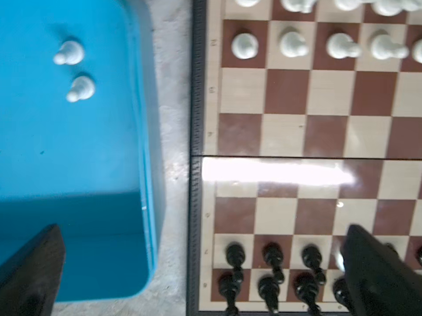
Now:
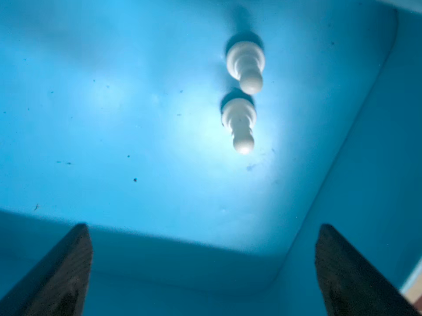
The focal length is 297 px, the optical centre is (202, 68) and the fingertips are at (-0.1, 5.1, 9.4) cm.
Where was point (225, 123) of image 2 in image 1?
[76, 95]
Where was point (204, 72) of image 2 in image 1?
[55, 66]
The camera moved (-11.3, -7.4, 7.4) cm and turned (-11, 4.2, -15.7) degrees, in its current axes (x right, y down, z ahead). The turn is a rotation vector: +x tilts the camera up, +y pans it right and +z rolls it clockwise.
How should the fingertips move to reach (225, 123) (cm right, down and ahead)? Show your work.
Match in image 1: (76, 95)
Lens distortion: small
Corrected for the turn = (76, 95) rotated by (11, -4.2, 15.7) degrees = (53, -2)
Shift in x = 53 - 225 = -172 px
Pixels from centre = 53 - 202 = -149 px
Depth = (focal length * move right - pixels from centre * move ahead) / shift = (297 * (-11.3) - (-149) * 7.4) / (-172) = (-3356.1 - (-1102.6)) / (-172) = -2253.5 / (-172) = 13.1 cm
Right of the camera ~ 1.0 cm
Down from the camera ~ 2.2 cm
Offset = (right, down, depth) - fingertips = (1.0, 2.2, 13.1) - (-0.1, 5.1, 9.4) = (1.1, -2.9, 3.7) cm
Would the fingertips close on that exact spot? no
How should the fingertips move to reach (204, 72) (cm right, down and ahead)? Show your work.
Match in image 1: (55, 66)
Lens distortion: small
Corrected for the turn = (55, 66) rotated by (11, -4.2, 15.7) degrees = (36, -39)
Shift in x = 36 - 204 = -168 px
Pixels from centre = 36 - 202 = -166 px
Depth = (focal length * move right - pixels from centre * move ahead) / shift = (297 * (-11.3) - (-166) * 7.4) / (-168) = (-3356.1 - (-1228.4)) / (-168) = -2127.7 / (-168) = 12.7 cm
Right of the camera = (x - centre x) * depth / focal length = (204 - 202) * 12.7 / 297 = 0.1 cm
Down from the camera = (y - centre y) * depth / focal length = (72 - 68) * 12.7 / 297 = 0.2 cm
Offset = (right, down, depth) - fingertips = (0.1, 0.2, 12.7) - (-0.1, 5.1, 9.4) = (0.2, -4.9, 3.3) cm
Would the fingertips close on that exact spot? no
